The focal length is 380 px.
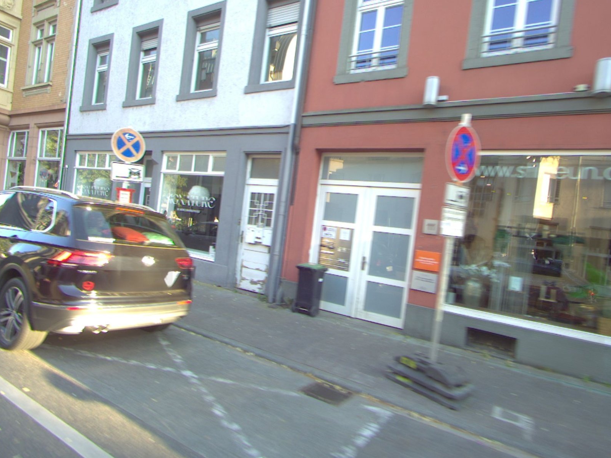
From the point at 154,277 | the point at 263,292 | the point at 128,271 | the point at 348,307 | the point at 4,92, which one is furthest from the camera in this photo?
the point at 4,92

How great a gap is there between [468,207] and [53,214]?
4.44 metres

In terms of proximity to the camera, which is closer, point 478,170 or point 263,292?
point 478,170

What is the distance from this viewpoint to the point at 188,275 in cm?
468

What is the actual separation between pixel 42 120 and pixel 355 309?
13.4 meters

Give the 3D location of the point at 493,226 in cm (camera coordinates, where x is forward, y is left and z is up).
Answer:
(987, -501, 6)

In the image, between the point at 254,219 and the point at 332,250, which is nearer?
the point at 332,250

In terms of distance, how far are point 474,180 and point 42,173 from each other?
51.1 ft

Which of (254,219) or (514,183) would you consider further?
(254,219)

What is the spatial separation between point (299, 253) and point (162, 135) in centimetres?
523

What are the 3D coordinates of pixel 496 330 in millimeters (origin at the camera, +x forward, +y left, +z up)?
(5507, -2854, -1454)

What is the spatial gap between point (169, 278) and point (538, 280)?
29.0 feet

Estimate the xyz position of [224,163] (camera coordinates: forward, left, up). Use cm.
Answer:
(907, 192, 149)

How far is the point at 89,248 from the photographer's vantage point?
3.75 meters

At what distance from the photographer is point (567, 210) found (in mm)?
9014

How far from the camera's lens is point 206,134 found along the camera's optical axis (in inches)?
362

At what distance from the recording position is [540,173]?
6190 millimetres

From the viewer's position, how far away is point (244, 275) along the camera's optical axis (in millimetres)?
8541

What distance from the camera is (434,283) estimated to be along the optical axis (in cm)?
609

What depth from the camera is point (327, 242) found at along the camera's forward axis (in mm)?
7593

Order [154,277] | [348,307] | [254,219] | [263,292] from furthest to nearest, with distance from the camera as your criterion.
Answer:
[254,219] → [263,292] → [348,307] → [154,277]

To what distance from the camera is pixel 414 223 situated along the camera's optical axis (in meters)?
6.69

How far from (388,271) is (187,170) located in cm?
583
